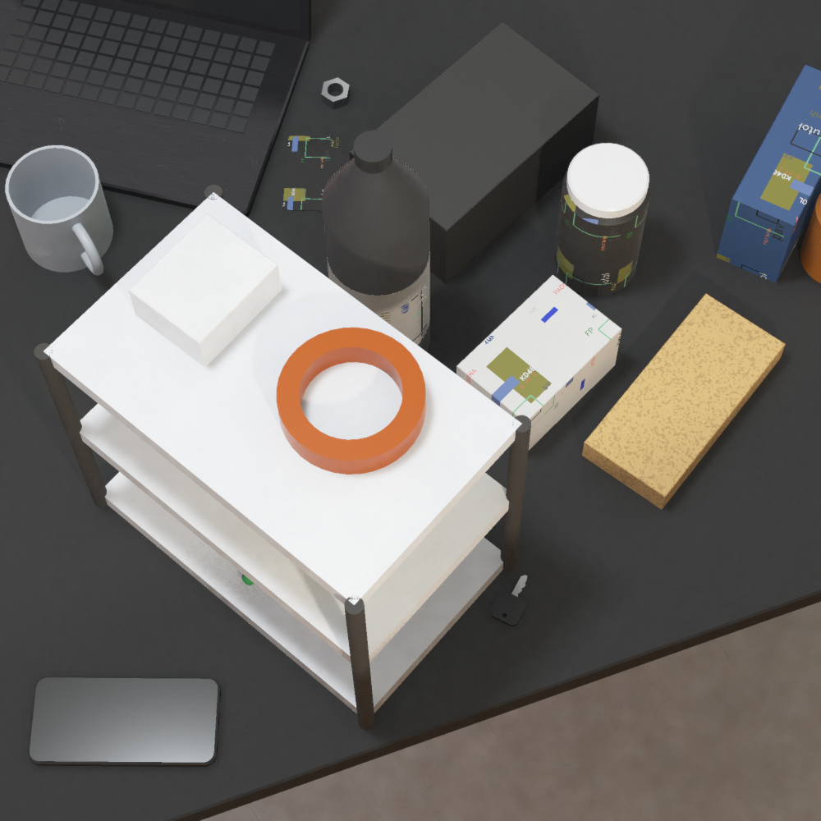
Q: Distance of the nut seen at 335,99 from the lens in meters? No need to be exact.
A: 1.8 meters
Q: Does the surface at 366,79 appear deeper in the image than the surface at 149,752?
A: yep
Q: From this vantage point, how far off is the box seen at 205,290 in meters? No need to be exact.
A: 1.4 meters
